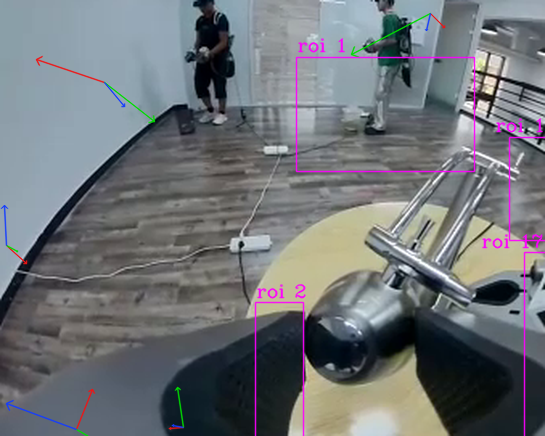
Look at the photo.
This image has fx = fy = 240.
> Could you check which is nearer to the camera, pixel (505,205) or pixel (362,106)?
pixel (505,205)
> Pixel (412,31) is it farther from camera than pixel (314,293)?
yes
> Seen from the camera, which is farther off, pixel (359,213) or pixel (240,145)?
pixel (240,145)
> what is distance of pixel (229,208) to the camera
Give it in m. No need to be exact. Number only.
1.9
